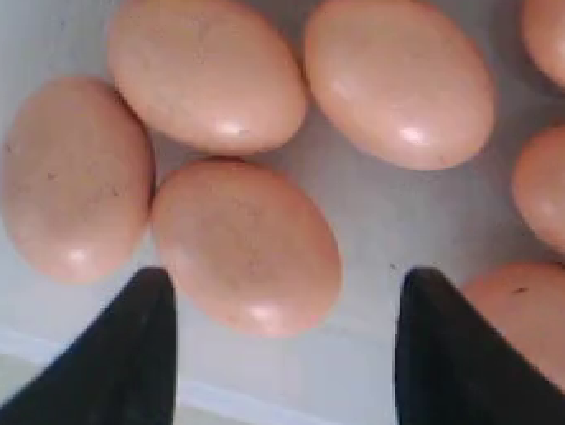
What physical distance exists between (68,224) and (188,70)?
50mm

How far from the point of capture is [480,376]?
89mm

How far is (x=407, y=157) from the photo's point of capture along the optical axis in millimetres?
205

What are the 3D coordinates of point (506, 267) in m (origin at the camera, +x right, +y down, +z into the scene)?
(0.061, 0.015, 0.223)

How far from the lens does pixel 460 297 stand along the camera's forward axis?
10.9cm

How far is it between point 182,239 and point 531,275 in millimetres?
91

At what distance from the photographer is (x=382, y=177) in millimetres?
248

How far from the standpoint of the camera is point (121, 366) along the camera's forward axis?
0.091 m

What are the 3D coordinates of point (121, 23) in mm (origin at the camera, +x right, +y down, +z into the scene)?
(-41, -48, 204)

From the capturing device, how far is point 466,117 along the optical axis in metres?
0.198

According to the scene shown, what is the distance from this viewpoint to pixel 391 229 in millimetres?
250

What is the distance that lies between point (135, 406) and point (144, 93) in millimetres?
123

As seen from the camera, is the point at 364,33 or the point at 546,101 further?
the point at 546,101

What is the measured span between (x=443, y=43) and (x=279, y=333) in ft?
0.279

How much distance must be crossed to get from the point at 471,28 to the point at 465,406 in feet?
0.575

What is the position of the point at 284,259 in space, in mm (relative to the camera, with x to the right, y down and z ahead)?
(0, 12, 208)

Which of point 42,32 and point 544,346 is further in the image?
point 42,32

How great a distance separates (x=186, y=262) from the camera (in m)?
0.211

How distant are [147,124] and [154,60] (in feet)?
0.089

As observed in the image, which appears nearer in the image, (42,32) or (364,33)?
(364,33)

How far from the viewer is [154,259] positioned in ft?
0.786
